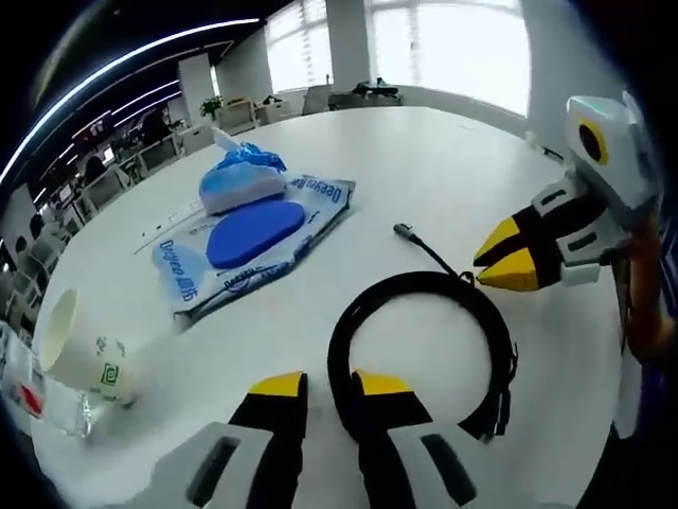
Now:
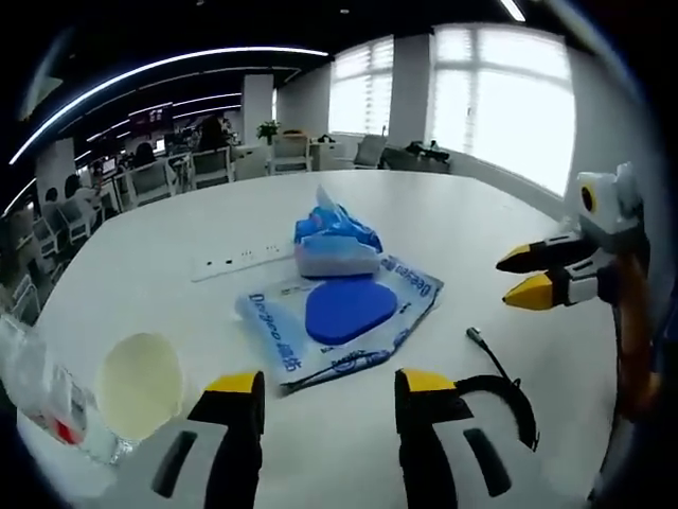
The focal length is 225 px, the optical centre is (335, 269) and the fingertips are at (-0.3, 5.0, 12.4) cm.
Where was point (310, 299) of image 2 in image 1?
[214, 232]
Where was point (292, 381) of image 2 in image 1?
[188, 308]
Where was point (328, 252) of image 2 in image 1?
[227, 184]
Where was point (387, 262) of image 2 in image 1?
[299, 181]
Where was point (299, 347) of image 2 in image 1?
[199, 278]
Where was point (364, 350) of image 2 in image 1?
[261, 266]
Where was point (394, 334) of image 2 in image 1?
[297, 244]
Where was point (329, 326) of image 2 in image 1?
[228, 251]
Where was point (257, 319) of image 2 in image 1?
[164, 262]
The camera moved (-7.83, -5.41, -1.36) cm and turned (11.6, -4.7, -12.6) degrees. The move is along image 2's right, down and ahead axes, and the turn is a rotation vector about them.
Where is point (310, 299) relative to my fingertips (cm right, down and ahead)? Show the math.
In image 1: (214, 232)
Lens distortion: too large to triangulate
Depth ≈ 24.8 cm
Right of the camera = (x - centre x) × depth / focal length = (310 - 335) × 24.8 / 225 = -2.8 cm
Down from the camera = (y - centre y) × depth / focal length = (299 - 269) × 24.8 / 225 = 3.3 cm
Offset = (right, down, depth) - fingertips = (-2.8, 3.3, 24.8) - (-0.3, 5.0, 12.4) = (-2.5, -1.7, 12.4) cm
Between the fingers? no
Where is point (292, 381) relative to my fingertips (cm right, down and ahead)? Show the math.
In image 1: (188, 308)
Lens distortion: too large to triangulate
Depth ≈ 16.6 cm
Right of the camera ≈ -3.5 cm
Down from the camera ≈ 9.2 cm
Offset = (right, down, depth) - fingertips = (-3.5, 9.2, 16.6) - (-0.3, 5.0, 12.4) = (-3.2, 4.2, 4.2) cm
Between the fingers? no
